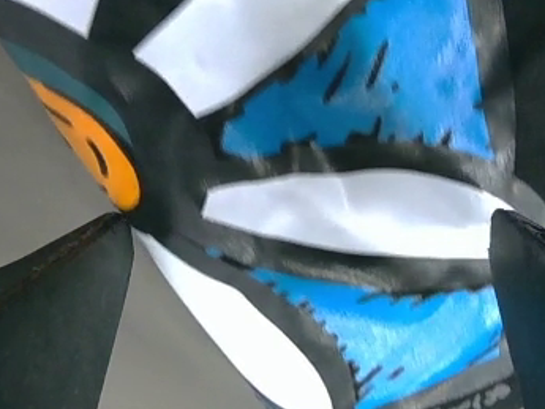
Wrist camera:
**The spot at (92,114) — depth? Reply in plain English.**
The spot at (92,114) lies at roughly 12cm from the camera.

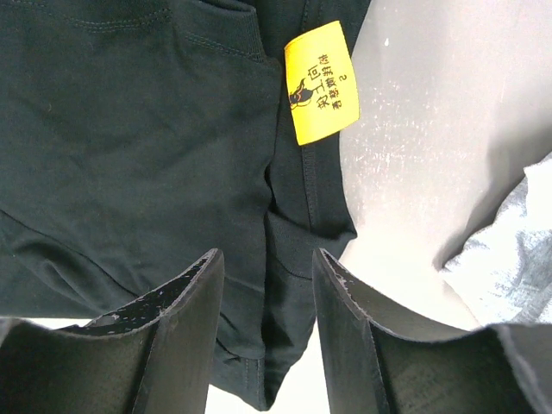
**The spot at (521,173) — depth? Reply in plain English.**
The spot at (521,173) lies at roughly 19cm from the camera.

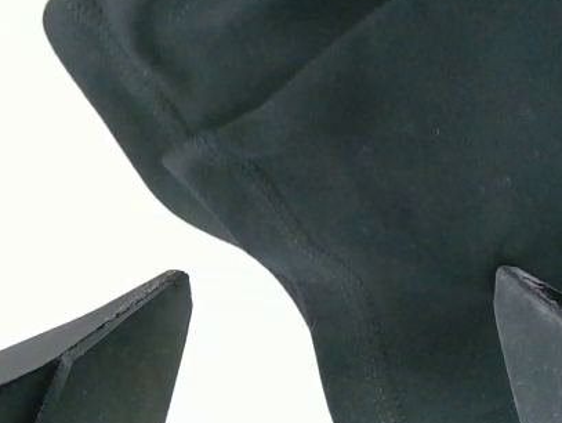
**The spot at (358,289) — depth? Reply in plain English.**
The spot at (358,289) lies at roughly 18cm from the camera.

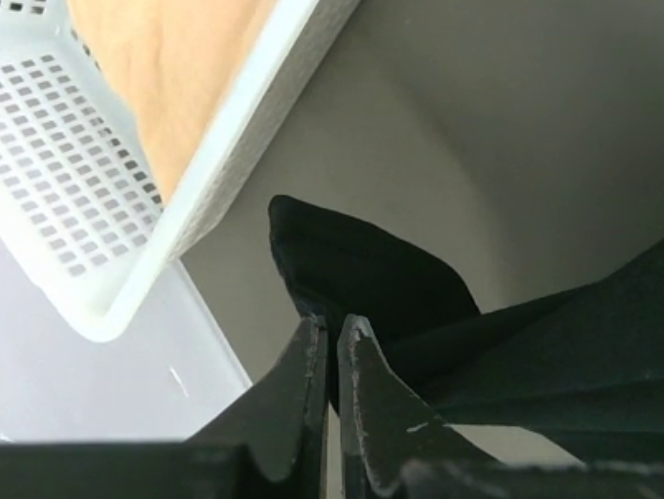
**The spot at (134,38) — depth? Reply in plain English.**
The spot at (134,38) lies at roughly 36cm from the camera.

